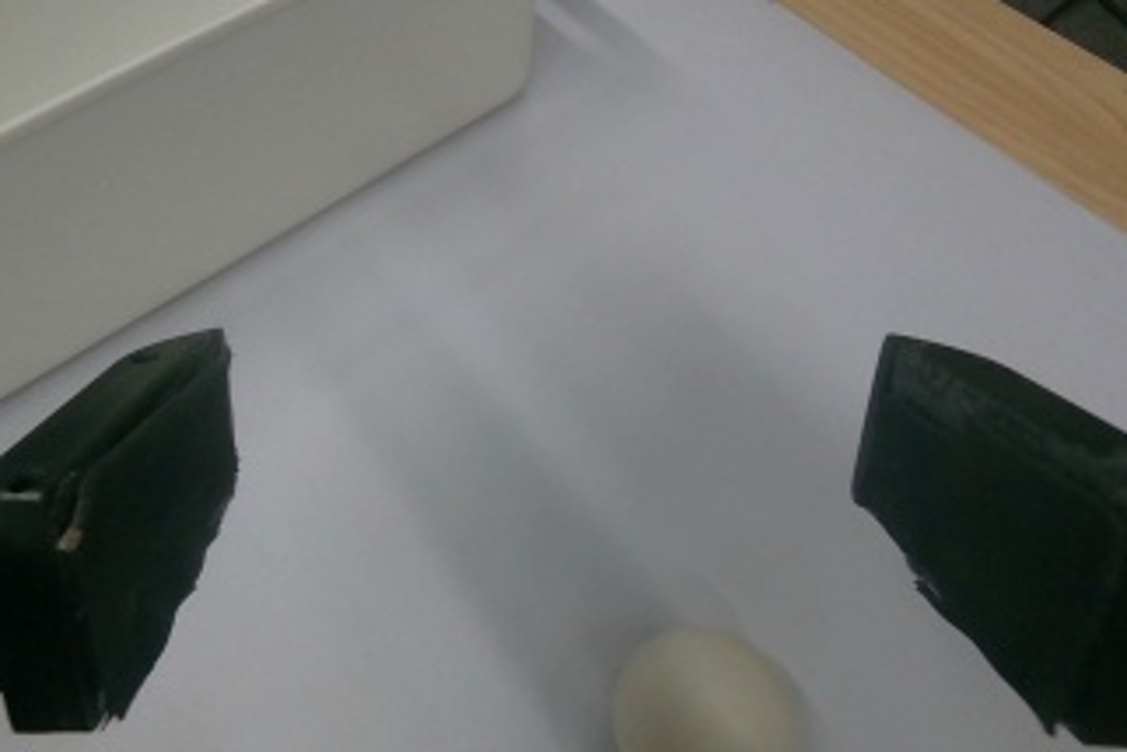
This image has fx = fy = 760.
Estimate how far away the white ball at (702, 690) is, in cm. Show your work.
Physical span ≈ 3.9 cm
Endpoints: (617, 690), (792, 690)
Span in the image = 792 - 617 = 175 px
Distance from the camera = focal length × physical span / span in the image = 760 × 3.9 / 175 = 16.9 cm
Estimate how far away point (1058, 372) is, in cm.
23.4
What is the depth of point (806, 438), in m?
0.229
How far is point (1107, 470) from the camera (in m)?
0.064
